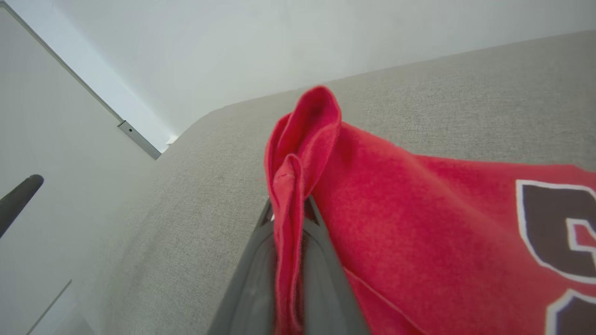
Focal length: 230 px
the point at (482, 69)-the point at (473, 105) closer to camera: the point at (473, 105)
Euclidean the point at (482, 69)–the point at (248, 56): 56 centimetres
nearer item, the point at (102, 245) vs the point at (513, 121): the point at (513, 121)
distance camera to the point at (140, 46): 74 centimetres
extra camera distance the point at (248, 56) compared to the point at (172, 318): 40 centimetres
